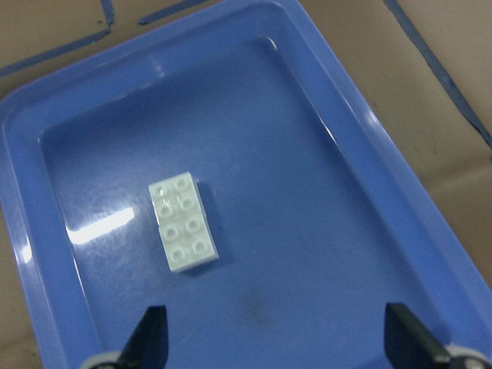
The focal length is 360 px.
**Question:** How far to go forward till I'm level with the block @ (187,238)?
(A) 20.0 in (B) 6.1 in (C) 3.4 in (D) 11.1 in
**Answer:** (C) 3.4 in

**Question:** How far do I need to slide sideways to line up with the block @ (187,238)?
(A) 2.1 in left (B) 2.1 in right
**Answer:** (A) 2.1 in left

